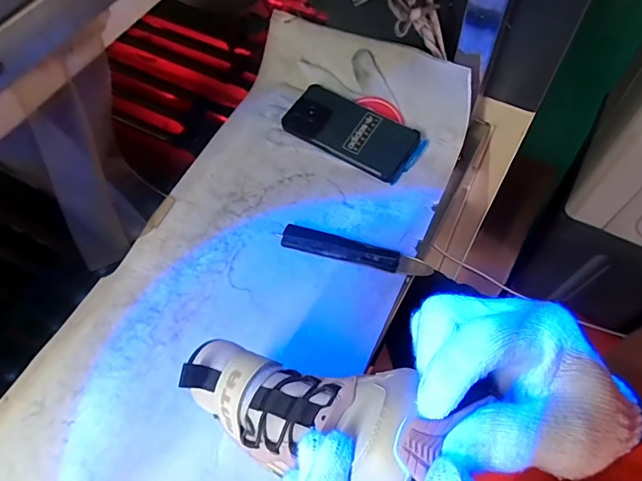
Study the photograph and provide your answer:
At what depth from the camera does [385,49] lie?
0.570m

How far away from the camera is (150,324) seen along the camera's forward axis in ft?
1.569

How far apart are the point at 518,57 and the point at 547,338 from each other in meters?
0.447

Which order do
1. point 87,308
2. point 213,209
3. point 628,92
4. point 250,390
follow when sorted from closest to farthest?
point 250,390 < point 87,308 < point 213,209 < point 628,92

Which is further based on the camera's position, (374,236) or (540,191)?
(540,191)

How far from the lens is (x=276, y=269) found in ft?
1.661

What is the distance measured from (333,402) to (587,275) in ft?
2.749

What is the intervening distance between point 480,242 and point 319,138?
583mm

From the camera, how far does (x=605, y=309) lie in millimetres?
963

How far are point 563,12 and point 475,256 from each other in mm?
587

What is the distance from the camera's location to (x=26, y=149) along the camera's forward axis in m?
0.383

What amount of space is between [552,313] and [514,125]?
0.427 m

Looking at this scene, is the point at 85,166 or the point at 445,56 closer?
the point at 85,166

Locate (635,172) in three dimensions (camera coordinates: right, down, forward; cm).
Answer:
(46.0, -9.9, 63.1)

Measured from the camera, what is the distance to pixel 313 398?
11.22 inches

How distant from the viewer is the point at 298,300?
48.6 cm

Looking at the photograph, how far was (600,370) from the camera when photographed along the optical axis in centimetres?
22.4

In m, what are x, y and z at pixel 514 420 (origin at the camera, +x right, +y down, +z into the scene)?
(0.092, 0.085, 0.205)

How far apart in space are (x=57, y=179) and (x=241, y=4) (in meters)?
0.451

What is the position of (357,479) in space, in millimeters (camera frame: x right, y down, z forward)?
(18, 115, 213)

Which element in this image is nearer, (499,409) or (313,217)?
(499,409)

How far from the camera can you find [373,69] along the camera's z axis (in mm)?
578

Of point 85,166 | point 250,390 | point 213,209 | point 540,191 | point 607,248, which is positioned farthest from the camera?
point 540,191
